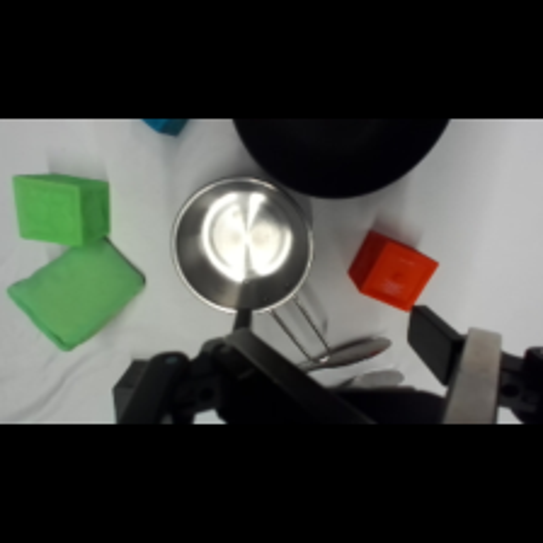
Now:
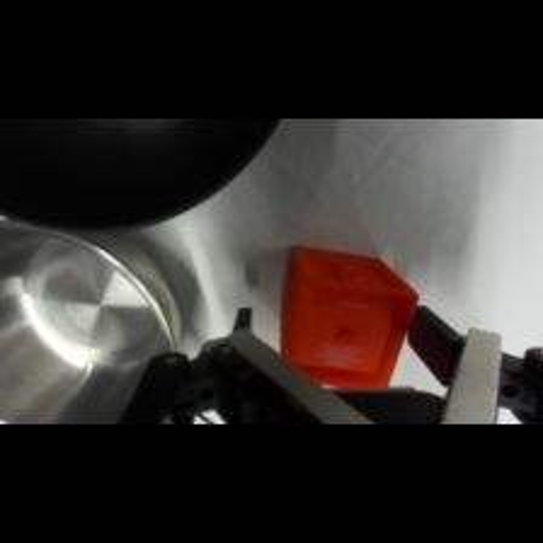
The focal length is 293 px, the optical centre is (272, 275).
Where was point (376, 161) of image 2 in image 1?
[424, 195]
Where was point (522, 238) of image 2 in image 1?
[483, 253]
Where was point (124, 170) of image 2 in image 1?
[307, 169]
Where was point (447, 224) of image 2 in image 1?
[449, 236]
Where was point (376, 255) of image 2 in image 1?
[410, 245]
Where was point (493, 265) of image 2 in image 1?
[466, 264]
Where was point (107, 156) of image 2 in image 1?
[297, 158]
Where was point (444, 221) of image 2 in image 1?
[448, 235]
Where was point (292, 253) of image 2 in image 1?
[368, 233]
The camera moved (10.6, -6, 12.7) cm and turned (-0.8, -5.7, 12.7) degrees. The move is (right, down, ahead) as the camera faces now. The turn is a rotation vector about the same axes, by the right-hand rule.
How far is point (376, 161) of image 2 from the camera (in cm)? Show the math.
Match in image 1: (424, 195)
Lens distortion: small
Without the rotation = (424, 195) rotated by (0.8, 5.7, -12.7) degrees = (440, 149)
Disparity in x = 440 - 376 = 64 px
Pixels from centre = 440 - 272 = 168 px
Depth = (focal length * move right - pixels from centre * move ahead) / disparity = (293 * 10.6 - 168 * 12.7) / 64 = (3105.8 - 2133.6) / 64 = 972.2 / 64 = 15.2 cm
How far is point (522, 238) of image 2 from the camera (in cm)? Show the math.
Match in image 1: (483, 253)
Lens distortion: small
Without the rotation = (483, 253) rotated by (0.8, 5.7, -12.7) degrees = (519, 194)
Disparity in y = 194 - 238 = -44 px
Pixels from centre = 194 - 275 = -81 px
Depth = (focal length * move down - pixels from centre * move ahead) / disparity = (293 * (-6) - (-81) * 12.7) / (-44) = (-1758 - (-1028.7)) / (-44) = -729.3 / (-44) = 16.6 cm
